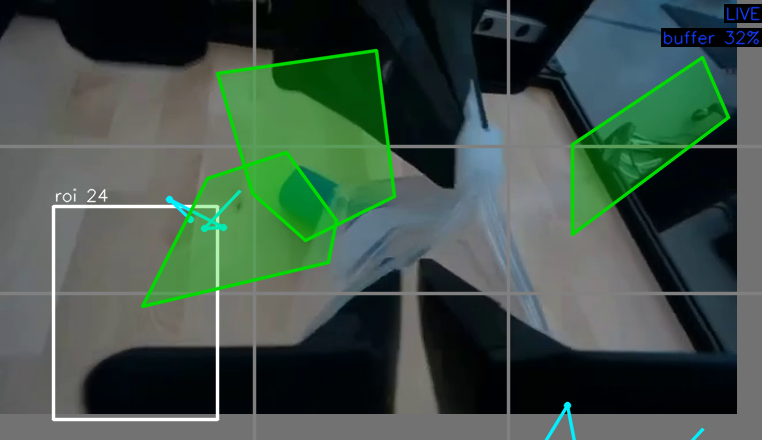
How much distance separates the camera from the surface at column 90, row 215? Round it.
31 cm
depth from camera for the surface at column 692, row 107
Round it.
258 cm
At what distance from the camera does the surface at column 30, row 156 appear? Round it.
33 cm
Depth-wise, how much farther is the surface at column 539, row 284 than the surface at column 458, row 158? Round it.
31 cm
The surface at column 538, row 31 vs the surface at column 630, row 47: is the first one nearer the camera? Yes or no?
Yes
